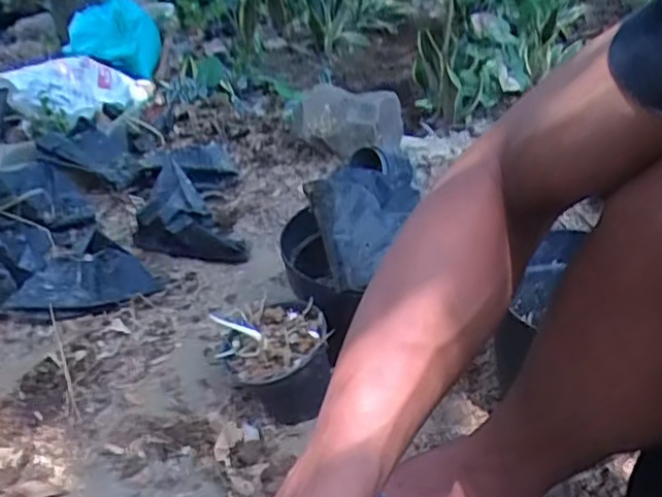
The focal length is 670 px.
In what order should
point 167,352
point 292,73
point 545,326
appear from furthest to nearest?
1. point 292,73
2. point 167,352
3. point 545,326

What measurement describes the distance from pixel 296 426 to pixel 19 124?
3.751ft

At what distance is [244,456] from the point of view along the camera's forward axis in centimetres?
72.1

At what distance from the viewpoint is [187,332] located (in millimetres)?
884

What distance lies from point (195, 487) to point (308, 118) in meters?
0.845

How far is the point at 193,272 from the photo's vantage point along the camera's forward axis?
1.055m

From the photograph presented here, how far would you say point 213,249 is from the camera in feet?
3.591

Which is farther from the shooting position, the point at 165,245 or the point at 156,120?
the point at 156,120

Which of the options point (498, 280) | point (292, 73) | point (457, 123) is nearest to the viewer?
point (498, 280)

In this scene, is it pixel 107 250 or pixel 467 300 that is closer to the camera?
pixel 467 300

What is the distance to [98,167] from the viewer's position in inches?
52.39

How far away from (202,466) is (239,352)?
127mm

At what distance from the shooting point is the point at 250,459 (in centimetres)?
72.1

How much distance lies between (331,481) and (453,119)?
5.876 feet

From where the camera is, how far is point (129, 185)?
4.364 ft

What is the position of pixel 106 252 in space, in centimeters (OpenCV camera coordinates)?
(-34.1, 0.5, 101.4)

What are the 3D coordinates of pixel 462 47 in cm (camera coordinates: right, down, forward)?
(46.2, -70.4, 233.9)

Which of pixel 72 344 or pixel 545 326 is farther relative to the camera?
pixel 72 344

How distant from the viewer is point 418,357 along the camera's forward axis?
14.75 inches

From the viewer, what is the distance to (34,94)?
2236mm

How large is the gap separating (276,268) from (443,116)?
1.155 meters

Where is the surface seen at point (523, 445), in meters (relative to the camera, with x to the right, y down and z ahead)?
(0.145, 0.149, 0.503)

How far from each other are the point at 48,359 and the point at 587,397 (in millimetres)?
690
